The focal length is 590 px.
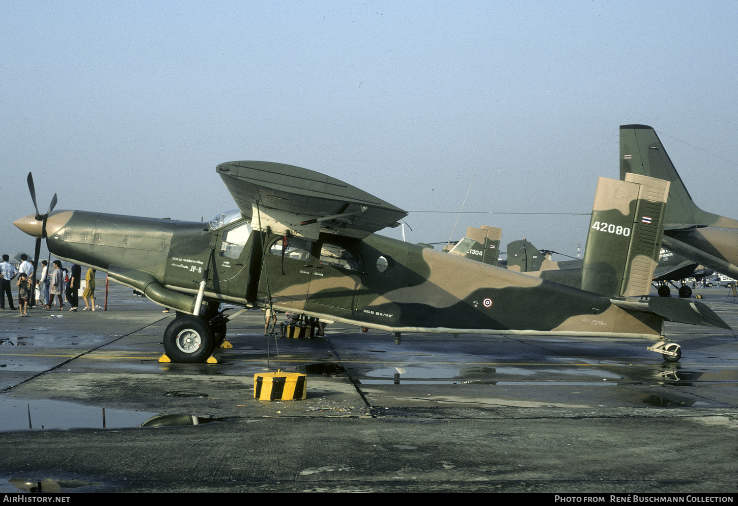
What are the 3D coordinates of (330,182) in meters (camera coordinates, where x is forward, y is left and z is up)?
(7.62, 0.51, 0.92)

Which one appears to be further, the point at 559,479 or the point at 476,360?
the point at 476,360

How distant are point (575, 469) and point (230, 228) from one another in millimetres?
7371

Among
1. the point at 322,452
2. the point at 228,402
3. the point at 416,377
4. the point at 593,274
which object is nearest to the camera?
the point at 322,452

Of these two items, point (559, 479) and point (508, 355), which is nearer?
point (559, 479)

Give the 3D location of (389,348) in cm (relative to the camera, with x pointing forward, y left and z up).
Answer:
(1285, -44, -208)

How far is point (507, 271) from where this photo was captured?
11023 mm

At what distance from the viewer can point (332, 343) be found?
1346 cm

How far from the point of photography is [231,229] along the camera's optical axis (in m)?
10.3

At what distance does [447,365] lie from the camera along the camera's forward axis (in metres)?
10.4

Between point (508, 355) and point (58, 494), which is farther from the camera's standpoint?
point (508, 355)

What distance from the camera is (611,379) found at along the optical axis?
9.15 metres

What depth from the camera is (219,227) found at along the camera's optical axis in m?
10.3

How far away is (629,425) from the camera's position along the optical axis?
19.3 feet

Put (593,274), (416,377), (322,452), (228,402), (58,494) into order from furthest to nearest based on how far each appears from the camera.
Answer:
(593,274), (416,377), (228,402), (322,452), (58,494)

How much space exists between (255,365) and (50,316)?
1159cm

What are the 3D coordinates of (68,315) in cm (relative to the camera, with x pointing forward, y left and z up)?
(1905, 974, -201)

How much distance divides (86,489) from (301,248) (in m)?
6.70

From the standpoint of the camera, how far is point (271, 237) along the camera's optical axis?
33.1 feet

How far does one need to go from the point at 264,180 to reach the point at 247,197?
3.51 feet

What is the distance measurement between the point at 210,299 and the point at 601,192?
752 cm

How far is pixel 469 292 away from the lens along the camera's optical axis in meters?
10.6

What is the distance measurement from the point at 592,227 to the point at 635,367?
2.69 metres
